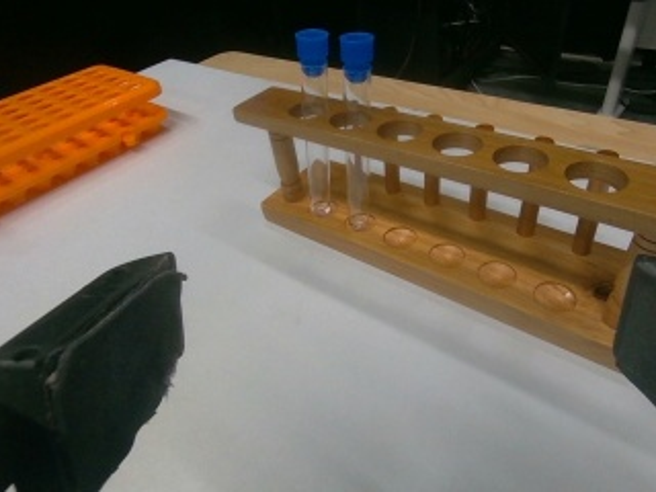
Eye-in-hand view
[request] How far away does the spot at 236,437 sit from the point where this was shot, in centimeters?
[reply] ~20.3cm
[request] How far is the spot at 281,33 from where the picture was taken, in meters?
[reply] ~1.567m
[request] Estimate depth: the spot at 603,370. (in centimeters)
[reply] ~19.7cm
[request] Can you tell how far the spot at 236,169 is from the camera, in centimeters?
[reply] ~38.1cm
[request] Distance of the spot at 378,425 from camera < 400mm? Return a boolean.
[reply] true
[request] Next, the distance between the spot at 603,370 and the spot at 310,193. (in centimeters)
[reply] ~18.8cm
